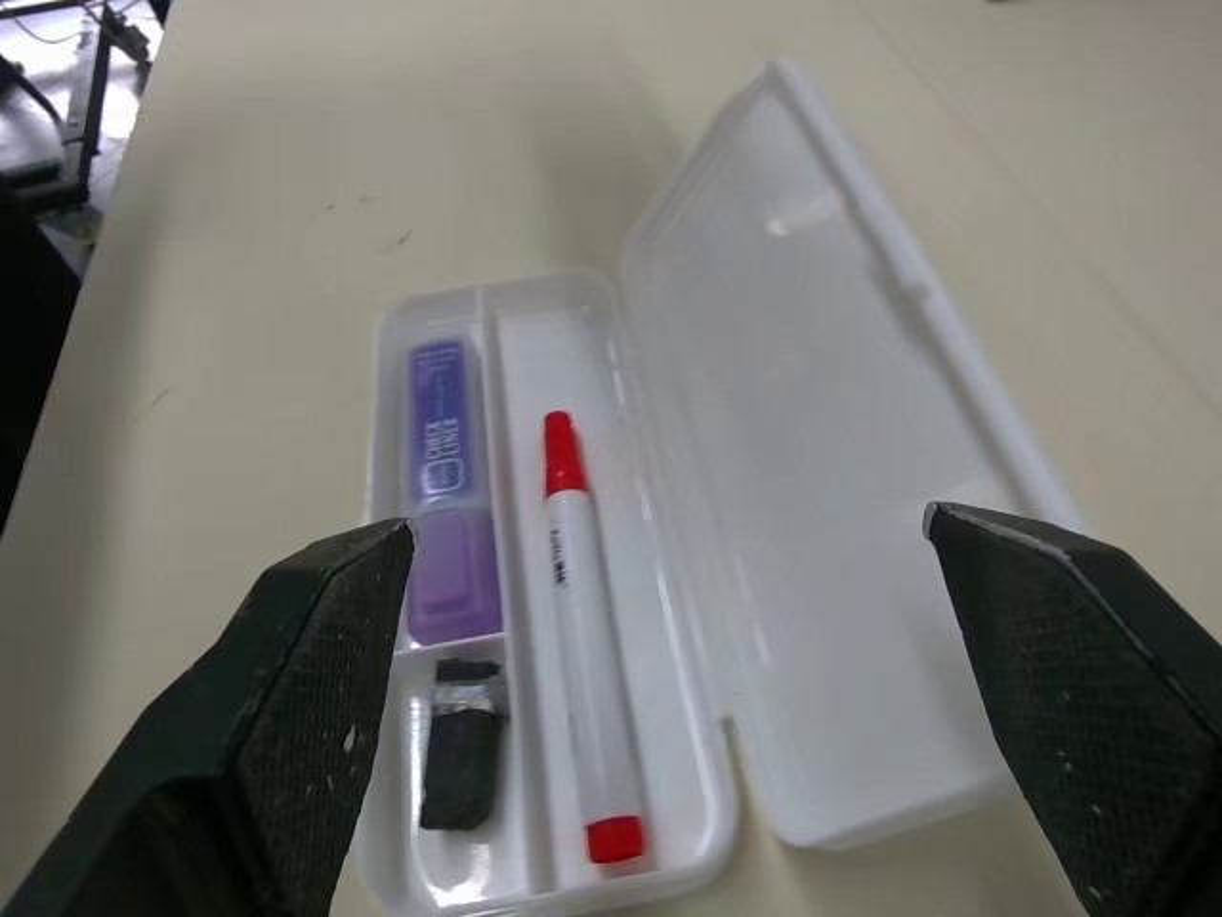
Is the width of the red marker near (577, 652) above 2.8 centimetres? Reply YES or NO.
NO
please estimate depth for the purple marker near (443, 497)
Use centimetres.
22.2 centimetres
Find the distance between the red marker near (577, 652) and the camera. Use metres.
0.200 metres
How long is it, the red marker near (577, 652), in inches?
5.1 inches
